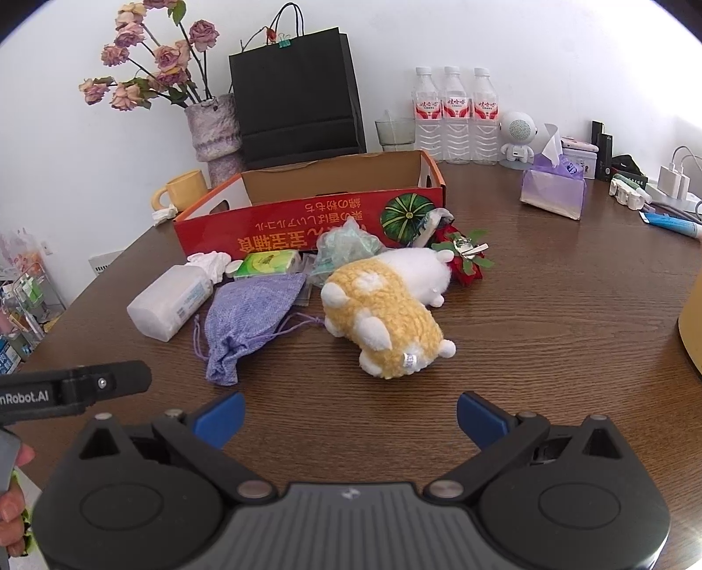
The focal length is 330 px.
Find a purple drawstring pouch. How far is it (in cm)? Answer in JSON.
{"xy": [247, 311], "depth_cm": 26.7}
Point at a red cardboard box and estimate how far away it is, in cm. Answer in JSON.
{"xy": [281, 206], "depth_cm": 33.6}
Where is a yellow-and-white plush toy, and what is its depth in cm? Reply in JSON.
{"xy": [369, 305], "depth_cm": 22.3}
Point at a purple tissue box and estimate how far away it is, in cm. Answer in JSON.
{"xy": [556, 190], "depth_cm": 38.3}
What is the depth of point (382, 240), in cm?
35.3
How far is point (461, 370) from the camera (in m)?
0.23
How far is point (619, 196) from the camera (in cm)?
43.4
